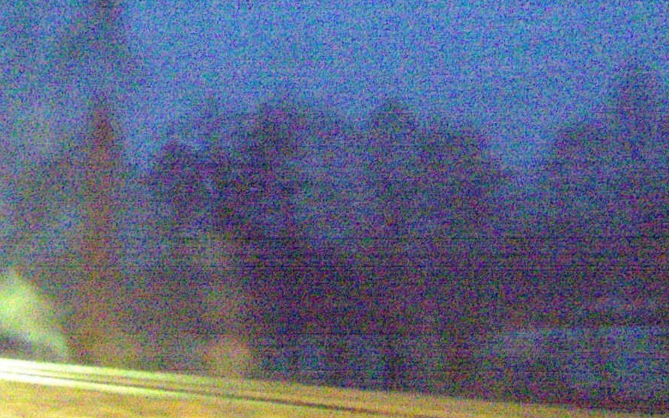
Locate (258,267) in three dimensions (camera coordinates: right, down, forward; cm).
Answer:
(-551, 411, 5299)

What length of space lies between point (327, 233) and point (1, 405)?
148 ft

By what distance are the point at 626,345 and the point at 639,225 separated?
8.26 m

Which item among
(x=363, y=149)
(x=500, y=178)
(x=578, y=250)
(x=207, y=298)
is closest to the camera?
(x=500, y=178)

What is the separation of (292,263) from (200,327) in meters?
8.65

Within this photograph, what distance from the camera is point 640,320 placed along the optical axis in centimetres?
4855

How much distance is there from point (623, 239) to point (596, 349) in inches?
253

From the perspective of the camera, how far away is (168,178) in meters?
14.4

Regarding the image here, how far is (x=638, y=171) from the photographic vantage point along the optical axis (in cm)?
4339

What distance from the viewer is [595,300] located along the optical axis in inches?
1763

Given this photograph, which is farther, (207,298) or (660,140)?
(207,298)

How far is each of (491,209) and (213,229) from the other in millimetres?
28744

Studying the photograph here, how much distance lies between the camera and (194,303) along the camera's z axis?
60.9 meters

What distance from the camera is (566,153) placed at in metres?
44.5

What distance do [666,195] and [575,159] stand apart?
490 centimetres

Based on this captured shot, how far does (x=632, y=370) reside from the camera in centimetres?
6435

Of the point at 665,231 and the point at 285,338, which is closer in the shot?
the point at 665,231

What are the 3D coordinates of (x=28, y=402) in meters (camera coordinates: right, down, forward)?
(-4.54, 2.77, 10.48)

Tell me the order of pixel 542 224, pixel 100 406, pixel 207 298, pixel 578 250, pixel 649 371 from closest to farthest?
1. pixel 100 406
2. pixel 542 224
3. pixel 578 250
4. pixel 207 298
5. pixel 649 371

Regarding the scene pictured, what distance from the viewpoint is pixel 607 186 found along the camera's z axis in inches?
1841

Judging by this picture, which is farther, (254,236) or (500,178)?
(254,236)

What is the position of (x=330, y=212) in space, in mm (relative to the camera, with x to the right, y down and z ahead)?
(-358, 233, 46567)

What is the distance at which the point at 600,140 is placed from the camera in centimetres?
4574
